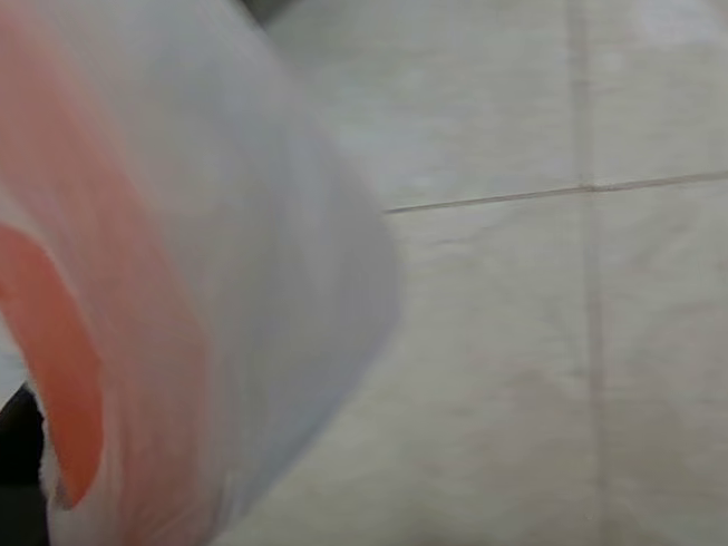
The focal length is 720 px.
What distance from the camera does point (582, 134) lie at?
1.307 ft

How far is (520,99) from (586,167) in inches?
2.18

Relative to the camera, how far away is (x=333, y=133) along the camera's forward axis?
0.416m

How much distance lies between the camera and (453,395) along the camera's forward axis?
476 mm

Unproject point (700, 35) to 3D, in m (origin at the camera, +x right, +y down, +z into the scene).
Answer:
(0.175, -0.124, 0.366)

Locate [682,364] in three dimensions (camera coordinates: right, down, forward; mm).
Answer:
(205, 59, 450)

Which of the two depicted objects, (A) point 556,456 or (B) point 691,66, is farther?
(A) point 556,456

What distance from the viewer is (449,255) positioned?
441mm

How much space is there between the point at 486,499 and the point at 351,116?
283 mm

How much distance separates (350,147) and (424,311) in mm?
113

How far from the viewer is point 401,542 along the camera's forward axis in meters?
0.516

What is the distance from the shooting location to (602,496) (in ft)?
1.628

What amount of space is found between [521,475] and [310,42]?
316 mm

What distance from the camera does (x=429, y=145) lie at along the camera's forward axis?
0.414 m

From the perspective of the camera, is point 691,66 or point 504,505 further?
point 504,505

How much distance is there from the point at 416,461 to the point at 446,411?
0.044 meters

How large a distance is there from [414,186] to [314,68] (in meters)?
0.087

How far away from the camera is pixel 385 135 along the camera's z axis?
1.361 feet

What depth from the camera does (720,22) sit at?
36.1 cm

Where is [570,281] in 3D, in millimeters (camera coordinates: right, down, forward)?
(127, 5, 437)
